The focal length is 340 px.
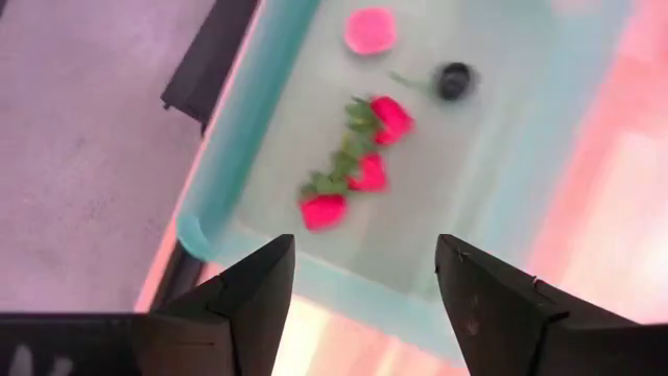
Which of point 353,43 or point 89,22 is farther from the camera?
point 89,22

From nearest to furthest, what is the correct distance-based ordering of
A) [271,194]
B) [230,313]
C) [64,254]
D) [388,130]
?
[230,313], [388,130], [271,194], [64,254]

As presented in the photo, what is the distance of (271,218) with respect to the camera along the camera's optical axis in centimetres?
23.5

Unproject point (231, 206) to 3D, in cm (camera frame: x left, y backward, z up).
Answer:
(7.2, -23.2, -1.0)

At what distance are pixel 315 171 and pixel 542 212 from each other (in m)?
0.158

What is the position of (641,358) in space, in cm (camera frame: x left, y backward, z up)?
(-3.6, -4.0, -2.0)

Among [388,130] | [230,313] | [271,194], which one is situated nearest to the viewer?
[230,313]

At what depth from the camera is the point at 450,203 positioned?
0.232 m

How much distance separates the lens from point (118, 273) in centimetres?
90.4

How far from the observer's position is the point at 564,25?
22.9 cm

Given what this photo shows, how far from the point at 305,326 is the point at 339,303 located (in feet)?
0.095

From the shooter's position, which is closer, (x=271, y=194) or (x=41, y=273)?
(x=271, y=194)

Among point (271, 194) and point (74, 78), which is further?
point (74, 78)

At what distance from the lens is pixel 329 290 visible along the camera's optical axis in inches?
9.25

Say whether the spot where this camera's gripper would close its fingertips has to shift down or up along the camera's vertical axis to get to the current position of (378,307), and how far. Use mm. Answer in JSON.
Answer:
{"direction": "down", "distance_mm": 61}

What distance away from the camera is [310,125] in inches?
9.19

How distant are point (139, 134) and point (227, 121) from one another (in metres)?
0.868

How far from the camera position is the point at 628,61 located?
0.749 feet

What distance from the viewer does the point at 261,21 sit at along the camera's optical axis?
18.5 cm

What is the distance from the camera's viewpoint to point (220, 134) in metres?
0.187

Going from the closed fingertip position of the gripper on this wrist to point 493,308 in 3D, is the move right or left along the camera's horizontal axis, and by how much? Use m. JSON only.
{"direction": "right", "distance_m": 0.023}

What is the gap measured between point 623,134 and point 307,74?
0.221 metres

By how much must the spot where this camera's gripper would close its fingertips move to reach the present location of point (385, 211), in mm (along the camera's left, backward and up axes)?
(-24, -124, 5)

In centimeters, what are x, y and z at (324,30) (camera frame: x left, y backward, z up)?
(0.9, -23.3, 11.1)

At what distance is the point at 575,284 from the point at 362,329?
15.0 centimetres

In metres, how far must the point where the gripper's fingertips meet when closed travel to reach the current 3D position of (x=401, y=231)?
0.128

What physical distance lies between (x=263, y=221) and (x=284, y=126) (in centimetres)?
6.7
